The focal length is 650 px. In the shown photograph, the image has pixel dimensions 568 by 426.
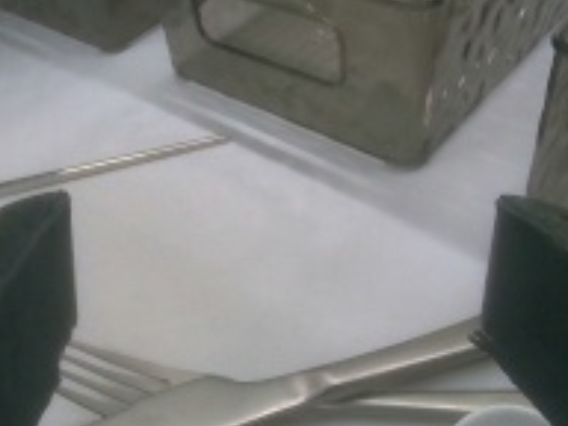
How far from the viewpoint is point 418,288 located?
23.5cm

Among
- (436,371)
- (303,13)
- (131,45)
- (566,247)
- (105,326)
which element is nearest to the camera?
(566,247)

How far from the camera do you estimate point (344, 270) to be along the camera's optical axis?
243 mm

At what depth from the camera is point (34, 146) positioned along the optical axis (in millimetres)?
312

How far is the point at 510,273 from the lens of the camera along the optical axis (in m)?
0.098

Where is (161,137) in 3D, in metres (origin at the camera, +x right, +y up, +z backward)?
(-0.060, 0.037, -0.309)

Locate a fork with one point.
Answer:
(105,380)

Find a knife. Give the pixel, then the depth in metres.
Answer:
(244, 412), 0.189 metres

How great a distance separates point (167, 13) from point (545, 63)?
0.618 ft

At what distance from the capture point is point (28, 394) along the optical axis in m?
0.079

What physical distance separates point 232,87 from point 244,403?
0.176 meters

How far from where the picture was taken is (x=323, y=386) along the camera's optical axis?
194 millimetres

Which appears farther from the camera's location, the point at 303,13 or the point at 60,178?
the point at 60,178

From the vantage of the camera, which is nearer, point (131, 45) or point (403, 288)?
point (403, 288)

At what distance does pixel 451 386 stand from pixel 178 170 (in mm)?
149

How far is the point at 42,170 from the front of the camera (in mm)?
298

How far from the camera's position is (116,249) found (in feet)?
0.846

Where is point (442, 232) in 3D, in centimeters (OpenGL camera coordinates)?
(6.0, -0.7, -25.3)

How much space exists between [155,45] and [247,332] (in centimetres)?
21.1
